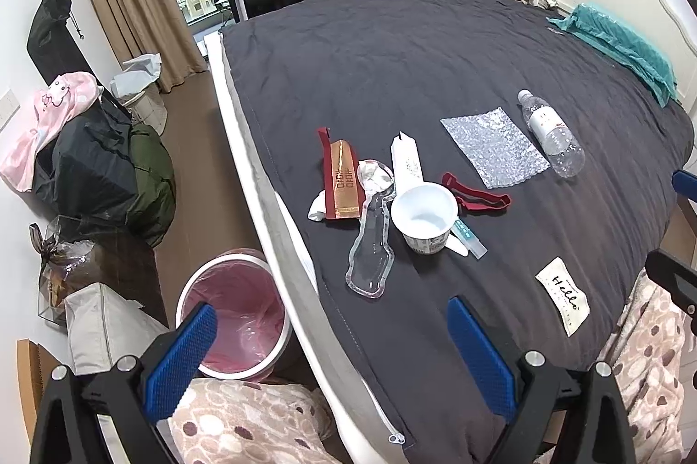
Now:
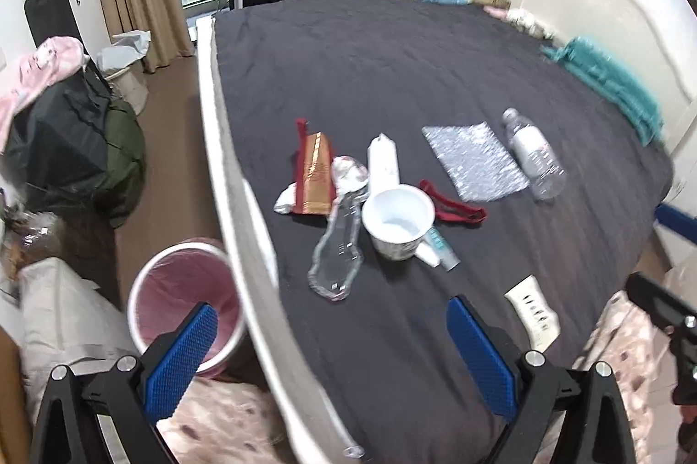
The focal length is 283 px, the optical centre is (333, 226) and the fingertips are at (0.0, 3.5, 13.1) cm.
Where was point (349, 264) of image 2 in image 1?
[383, 263]
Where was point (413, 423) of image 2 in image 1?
[450, 410]
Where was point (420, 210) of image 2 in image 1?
[445, 204]
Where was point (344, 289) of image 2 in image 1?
[379, 286]
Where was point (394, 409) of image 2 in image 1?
[431, 397]
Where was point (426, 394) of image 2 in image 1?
[462, 380]
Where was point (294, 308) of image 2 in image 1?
[333, 309]
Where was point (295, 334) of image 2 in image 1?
[335, 334]
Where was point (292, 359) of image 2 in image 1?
[334, 357]
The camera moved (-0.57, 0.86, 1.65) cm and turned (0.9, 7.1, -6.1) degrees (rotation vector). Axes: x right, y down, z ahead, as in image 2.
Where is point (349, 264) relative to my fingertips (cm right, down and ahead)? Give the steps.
Same point in image 1: (383, 263)
Lens distortion: small
Corrected for the turn = (383, 263) rotated by (-0.9, -7.1, 6.1) degrees = (343, 270)
Disparity in x = 343 - 349 = -6 px, too small to triangulate
Estimated depth ≈ 28.2 cm
Right of the camera = (x - centre x) * depth / focal length = (349 - 333) * 28.2 / 283 = 1.6 cm
Down from the camera = (y - centre y) * depth / focal length = (264 - 226) * 28.2 / 283 = 3.8 cm
Offset = (right, down, depth) - fingertips = (1.6, 3.8, 28.2) - (0.0, 3.5, 13.1) = (1.6, 0.3, 15.1) cm
If I closed now, would that point be between the fingertips? no
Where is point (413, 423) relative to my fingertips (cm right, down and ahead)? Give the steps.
Same point in image 1: (450, 410)
Lens distortion: too large to triangulate
Estimated depth ≈ 19.5 cm
Right of the camera ≈ 6.9 cm
Down from the camera ≈ 17.2 cm
Offset = (right, down, depth) - fingertips = (6.9, 17.2, 19.5) - (0.0, 3.5, 13.1) = (6.9, 13.7, 6.4) cm
If I closed now, would that point be between the fingertips? no
